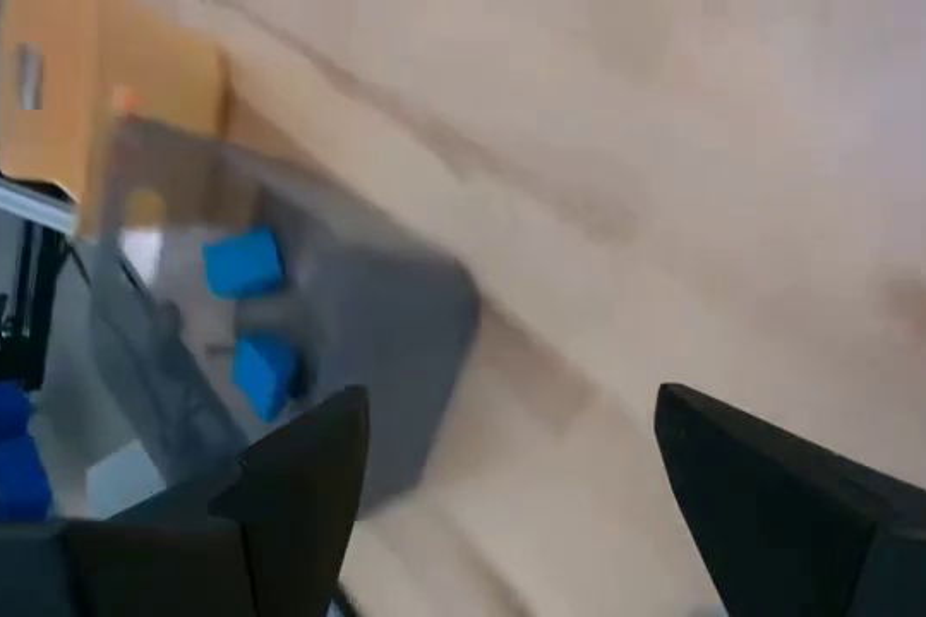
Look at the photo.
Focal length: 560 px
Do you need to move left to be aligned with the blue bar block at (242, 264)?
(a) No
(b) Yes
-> (b) Yes
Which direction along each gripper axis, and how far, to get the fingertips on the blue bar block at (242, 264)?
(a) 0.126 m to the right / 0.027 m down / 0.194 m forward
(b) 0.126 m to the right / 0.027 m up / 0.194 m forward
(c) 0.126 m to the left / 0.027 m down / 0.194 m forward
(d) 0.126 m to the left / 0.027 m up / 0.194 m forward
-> (c) 0.126 m to the left / 0.027 m down / 0.194 m forward
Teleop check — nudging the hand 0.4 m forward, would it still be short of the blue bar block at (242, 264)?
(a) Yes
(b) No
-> (b) No
